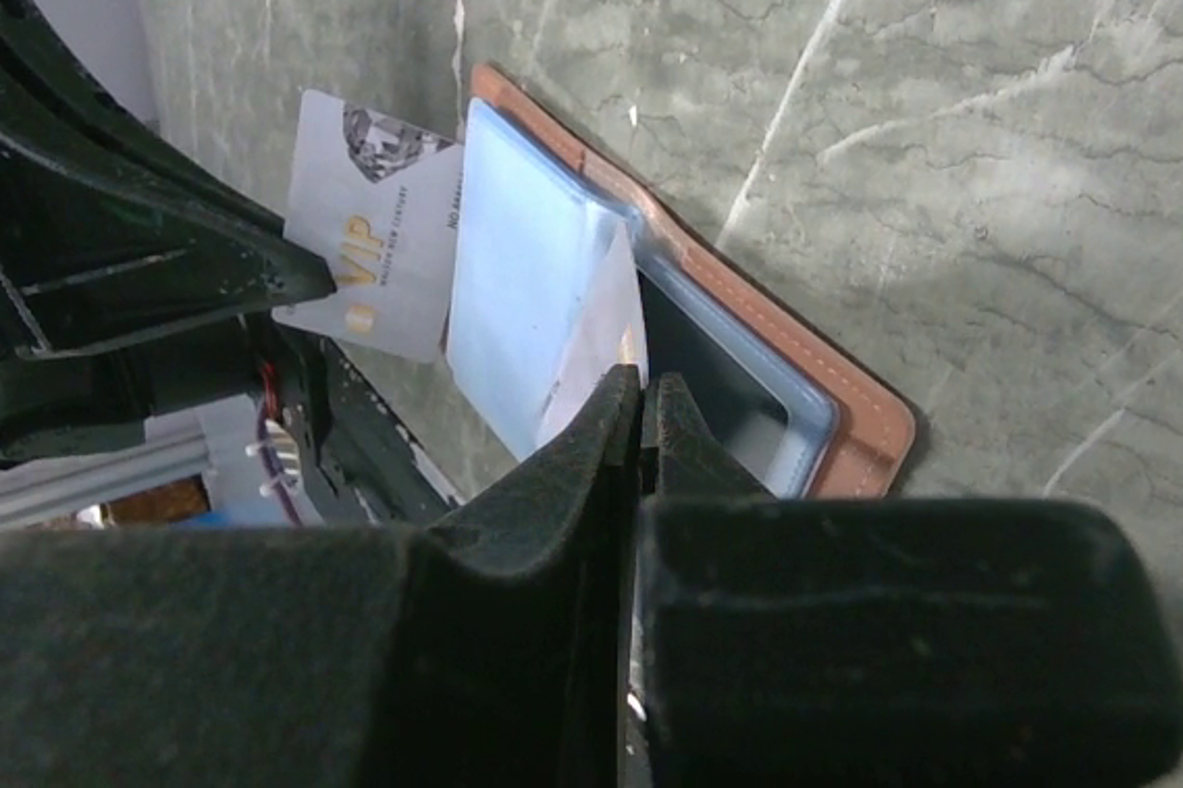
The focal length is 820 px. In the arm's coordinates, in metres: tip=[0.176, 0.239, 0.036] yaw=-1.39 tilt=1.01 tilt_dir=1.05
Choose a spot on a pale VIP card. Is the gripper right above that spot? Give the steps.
Pale VIP card: pixel (377, 179)
Going straight down, the gripper lands at: (735, 352)
Gap right in the picture ~ -0.129 m
Gap up in the picture ~ 0.018 m
Picture right, in the arm's axes = (cos(yaw), sin(yaw)) = (cos(-1.39), sin(-1.39)) = (0.180, -0.984)
Picture up, in the arm's axes = (-sin(yaw), cos(yaw)) = (0.984, 0.180)
Move = gap right * picture right + gap up * picture up = -0.129 * (0.180, -0.984) + 0.018 * (0.984, 0.180) = (-0.006, 0.130) m
New position = tip + move = (0.176, 0.239) + (-0.006, 0.130) = (0.170, 0.369) m
Distance to move = sqrt((-0.006)**2 + 0.130**2) = 0.130 m
Lined up (within 0.02 m)? 0.130 >= 0.02, so no
